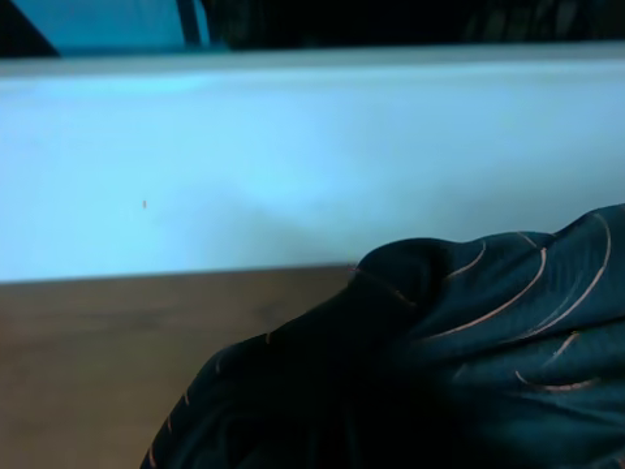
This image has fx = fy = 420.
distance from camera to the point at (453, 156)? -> Close to 63 centimetres.
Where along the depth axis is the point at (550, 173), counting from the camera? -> It's about 67 centimetres away.
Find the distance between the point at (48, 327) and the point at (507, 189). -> About 80 centimetres, straight-line.
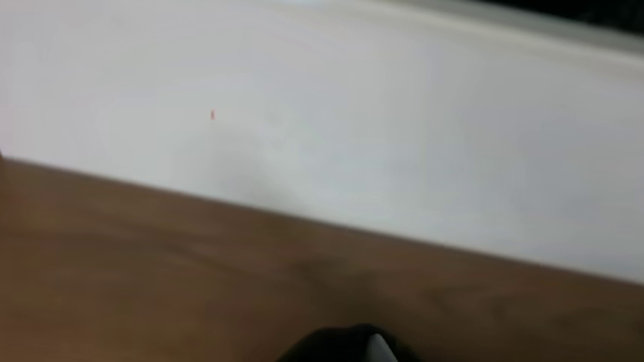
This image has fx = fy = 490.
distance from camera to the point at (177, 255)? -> Close to 72 centimetres.
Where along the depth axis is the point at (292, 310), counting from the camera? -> It's about 67 centimetres away.
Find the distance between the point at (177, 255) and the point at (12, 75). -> About 34 centimetres, straight-line.
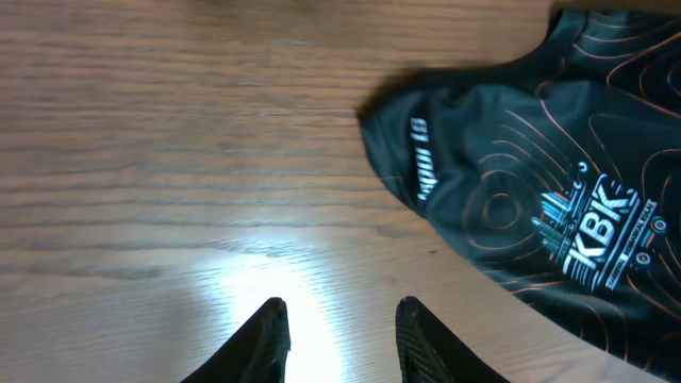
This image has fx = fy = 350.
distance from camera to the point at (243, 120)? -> Close to 21 centimetres.
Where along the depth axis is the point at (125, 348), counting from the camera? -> It's about 22 centimetres away.
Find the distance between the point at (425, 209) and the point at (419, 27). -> About 13 centimetres, straight-line.
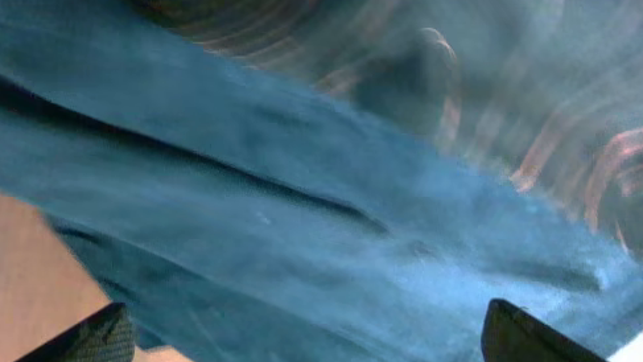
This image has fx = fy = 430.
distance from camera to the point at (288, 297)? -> Close to 18 centimetres.
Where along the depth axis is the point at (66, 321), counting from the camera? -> It's about 22 centimetres away.
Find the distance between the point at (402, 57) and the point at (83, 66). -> About 10 centimetres, straight-line.
